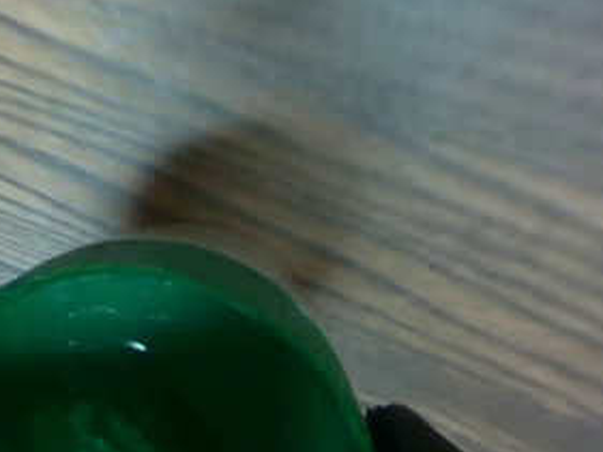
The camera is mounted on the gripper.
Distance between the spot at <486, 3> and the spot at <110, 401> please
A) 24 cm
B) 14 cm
B)
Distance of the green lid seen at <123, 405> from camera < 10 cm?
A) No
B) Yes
B)
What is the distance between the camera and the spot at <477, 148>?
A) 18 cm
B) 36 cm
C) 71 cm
A)
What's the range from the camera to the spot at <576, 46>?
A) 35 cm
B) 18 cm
B)
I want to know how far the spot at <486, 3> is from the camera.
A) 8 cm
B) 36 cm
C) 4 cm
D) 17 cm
D)
